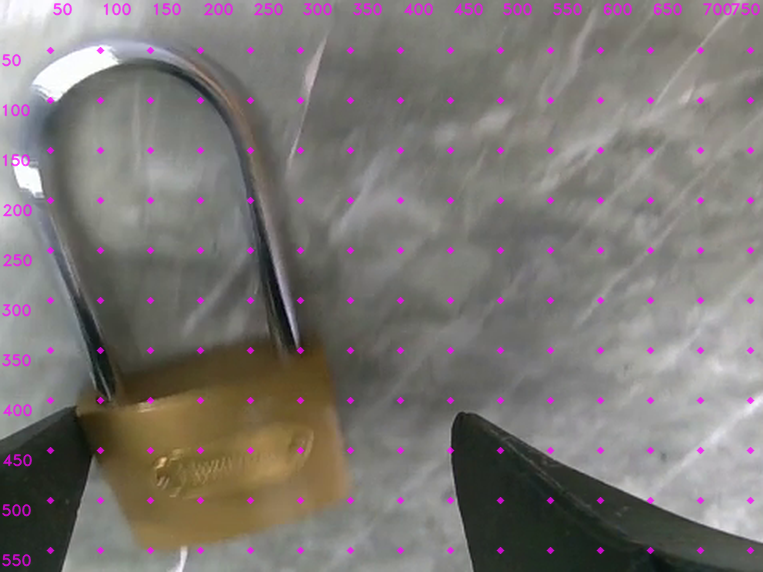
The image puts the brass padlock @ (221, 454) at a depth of 140 mm.
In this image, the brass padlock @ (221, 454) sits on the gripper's left.
